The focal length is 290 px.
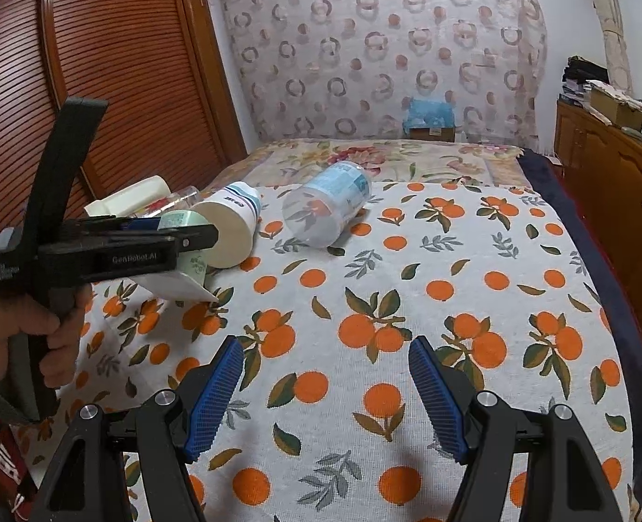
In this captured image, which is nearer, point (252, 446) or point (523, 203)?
point (252, 446)

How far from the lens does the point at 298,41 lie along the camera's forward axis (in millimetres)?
1637

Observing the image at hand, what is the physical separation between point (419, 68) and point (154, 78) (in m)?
1.629

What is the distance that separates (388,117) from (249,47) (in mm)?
1239

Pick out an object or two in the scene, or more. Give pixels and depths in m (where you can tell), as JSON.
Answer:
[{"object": "orange-print cloth", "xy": [420, 304], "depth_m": 0.192}, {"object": "wooden doors", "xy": [110, 72]}]

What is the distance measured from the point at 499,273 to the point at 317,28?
215.3 centimetres

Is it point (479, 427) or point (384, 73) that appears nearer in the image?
point (479, 427)

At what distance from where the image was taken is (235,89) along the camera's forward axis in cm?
198.6

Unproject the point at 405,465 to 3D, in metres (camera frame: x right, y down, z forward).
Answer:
(0.042, 0.102, 0.112)

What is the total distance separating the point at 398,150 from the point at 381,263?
44.28 inches

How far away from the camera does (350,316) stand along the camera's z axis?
196 mm

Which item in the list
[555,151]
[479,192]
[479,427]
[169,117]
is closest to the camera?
[479,427]

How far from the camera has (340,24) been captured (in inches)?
58.25

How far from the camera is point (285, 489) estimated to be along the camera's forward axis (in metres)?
0.111

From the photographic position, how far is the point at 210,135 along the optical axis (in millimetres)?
1261

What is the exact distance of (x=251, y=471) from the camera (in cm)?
12.1

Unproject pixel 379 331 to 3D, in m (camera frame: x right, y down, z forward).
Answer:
(0.038, 0.046, 0.181)

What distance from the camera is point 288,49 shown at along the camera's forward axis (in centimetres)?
169.6
